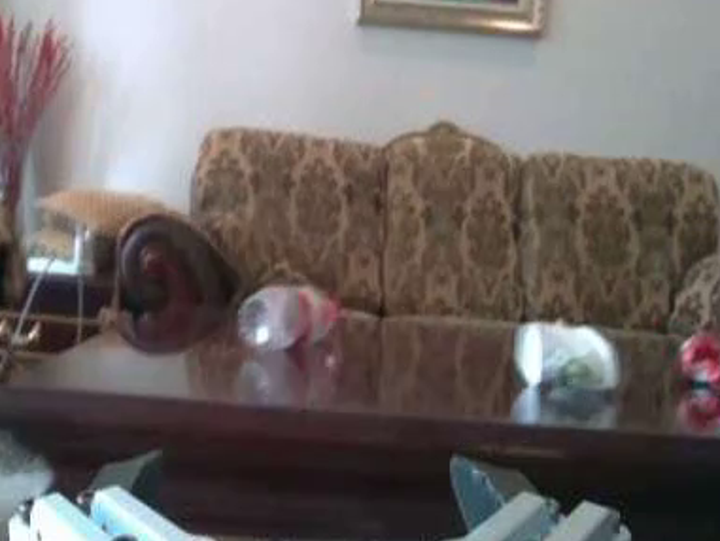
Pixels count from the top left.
nearer item, the point at (150, 156) vs the point at (424, 481):
the point at (424, 481)
the point at (501, 246) camera range:
247 cm
range to the point at (441, 401):
63 cm
the point at (651, 152) camera range:
287 cm
the point at (197, 34) z distance from camera:
264 cm
distance between the point at (651, 152) and the point at (441, 401):
258 cm
